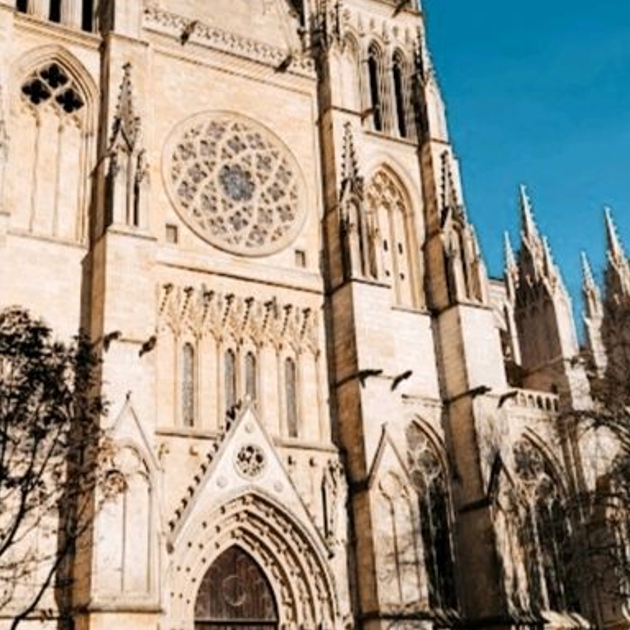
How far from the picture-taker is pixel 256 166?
26.4 m

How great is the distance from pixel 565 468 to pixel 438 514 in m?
4.44

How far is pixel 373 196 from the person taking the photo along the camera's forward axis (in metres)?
28.3

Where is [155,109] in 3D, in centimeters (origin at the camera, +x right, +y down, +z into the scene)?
(-454, -586, 2517)

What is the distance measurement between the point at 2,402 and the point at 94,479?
2092 millimetres

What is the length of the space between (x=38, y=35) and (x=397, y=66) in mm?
13074

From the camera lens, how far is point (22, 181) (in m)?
22.1

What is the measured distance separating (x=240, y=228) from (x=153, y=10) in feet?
23.9

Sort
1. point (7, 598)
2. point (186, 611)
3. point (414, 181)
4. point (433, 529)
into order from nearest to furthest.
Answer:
point (7, 598) < point (186, 611) < point (433, 529) < point (414, 181)

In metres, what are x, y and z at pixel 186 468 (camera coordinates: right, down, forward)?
(-3.00, 3.57, 21.01)

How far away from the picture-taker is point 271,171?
2667 cm

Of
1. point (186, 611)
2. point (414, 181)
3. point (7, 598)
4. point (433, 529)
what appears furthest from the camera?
point (414, 181)

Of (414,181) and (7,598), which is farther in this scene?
(414,181)

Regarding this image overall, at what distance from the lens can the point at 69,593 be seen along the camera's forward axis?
1849cm

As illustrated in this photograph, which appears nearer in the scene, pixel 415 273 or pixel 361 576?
pixel 361 576

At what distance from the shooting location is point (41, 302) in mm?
20732

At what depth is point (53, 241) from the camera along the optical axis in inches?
846

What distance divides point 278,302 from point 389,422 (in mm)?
4358

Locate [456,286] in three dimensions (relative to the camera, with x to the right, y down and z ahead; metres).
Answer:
(4.11, -0.85, 26.78)

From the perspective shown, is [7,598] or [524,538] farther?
[524,538]

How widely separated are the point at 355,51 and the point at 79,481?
19560mm

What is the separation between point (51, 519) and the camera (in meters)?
18.9

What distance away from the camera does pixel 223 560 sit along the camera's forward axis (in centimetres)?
2109
